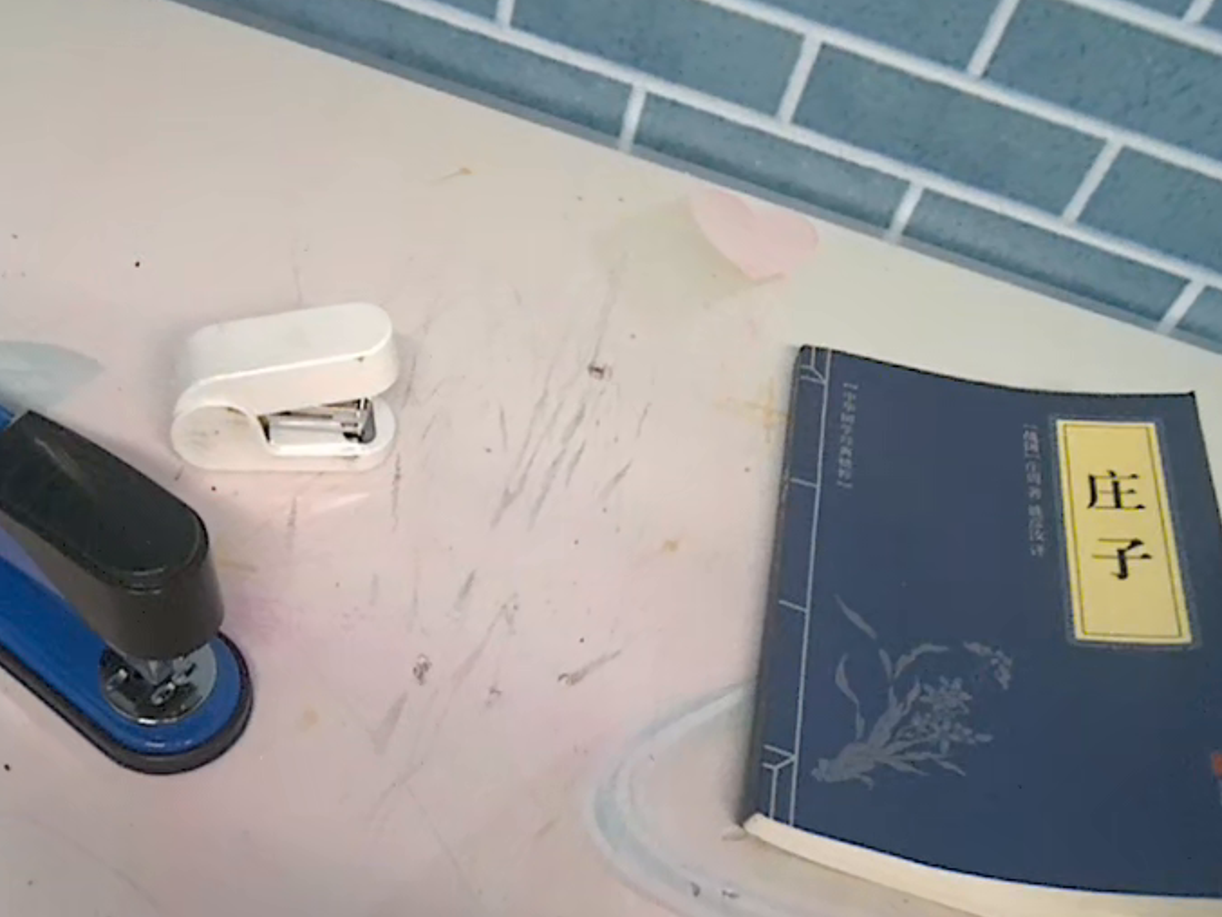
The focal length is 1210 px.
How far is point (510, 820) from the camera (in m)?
0.308
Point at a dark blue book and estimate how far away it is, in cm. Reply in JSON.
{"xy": [1013, 729], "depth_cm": 32.9}
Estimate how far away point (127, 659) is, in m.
0.279
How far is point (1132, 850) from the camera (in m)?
0.303
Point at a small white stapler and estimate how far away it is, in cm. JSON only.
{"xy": [277, 406], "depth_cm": 34.3}
